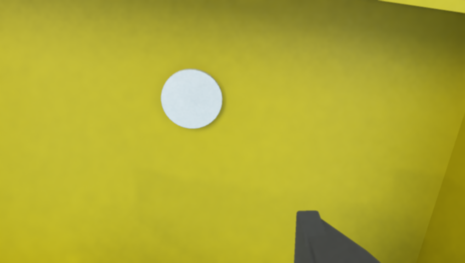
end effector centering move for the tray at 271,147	1.5 inches right, 0.3 inches up
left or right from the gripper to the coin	Right
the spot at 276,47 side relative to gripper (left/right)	Right
